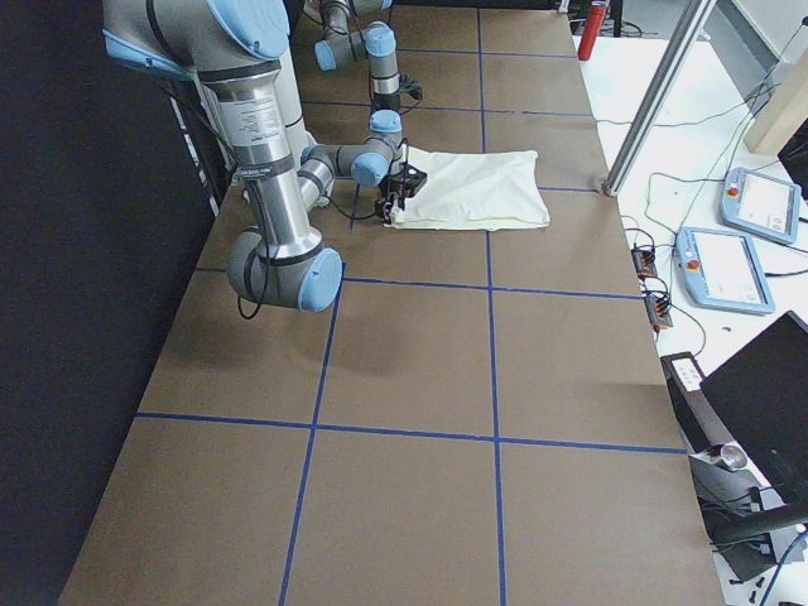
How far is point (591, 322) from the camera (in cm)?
117.8
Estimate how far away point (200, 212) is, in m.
1.372
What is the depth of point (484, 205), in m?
1.404
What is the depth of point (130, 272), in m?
1.046
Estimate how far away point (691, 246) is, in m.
1.414
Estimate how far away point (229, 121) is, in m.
0.677
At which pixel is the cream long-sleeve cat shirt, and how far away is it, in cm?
(462, 188), 145.0 cm
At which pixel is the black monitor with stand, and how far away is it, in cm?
(760, 393), 86.7 cm
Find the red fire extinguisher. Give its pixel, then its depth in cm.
(595, 19), 195.6 cm
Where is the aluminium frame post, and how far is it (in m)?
(692, 22), 1.017 m
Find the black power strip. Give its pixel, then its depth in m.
(658, 304), 1.285 m
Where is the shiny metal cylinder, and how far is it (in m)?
(731, 456), 1.063 m
